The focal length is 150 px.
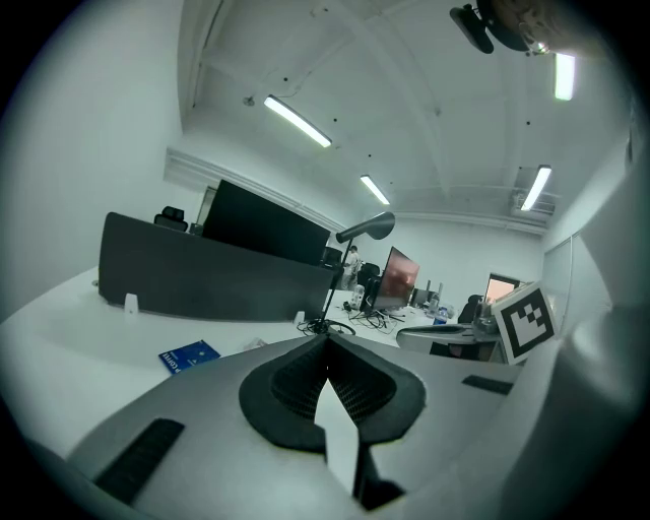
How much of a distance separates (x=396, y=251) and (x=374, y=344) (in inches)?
32.52

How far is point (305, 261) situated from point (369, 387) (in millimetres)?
765

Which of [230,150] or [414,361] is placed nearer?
[414,361]

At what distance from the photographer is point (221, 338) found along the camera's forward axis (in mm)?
349

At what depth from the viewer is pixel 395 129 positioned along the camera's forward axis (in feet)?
6.704

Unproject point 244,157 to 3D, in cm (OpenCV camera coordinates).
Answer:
(-166.9, -206.1, 256.3)

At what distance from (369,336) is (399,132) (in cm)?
314.1

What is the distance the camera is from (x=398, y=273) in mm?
910

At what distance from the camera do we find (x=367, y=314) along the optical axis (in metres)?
0.985

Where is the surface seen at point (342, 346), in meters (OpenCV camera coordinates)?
(0.010, 0.055, 0.087)

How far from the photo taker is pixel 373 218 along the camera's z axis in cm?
67.3

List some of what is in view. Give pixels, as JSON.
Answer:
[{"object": "blue packet", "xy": [189, 355]}]

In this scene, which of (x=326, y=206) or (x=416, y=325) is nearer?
(x=416, y=325)

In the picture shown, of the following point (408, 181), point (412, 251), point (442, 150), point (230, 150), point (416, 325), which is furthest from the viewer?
point (412, 251)

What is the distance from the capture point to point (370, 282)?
990 millimetres

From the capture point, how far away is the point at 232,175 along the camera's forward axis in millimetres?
2389

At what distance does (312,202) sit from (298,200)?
1.712 feet

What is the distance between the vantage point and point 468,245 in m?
2.936
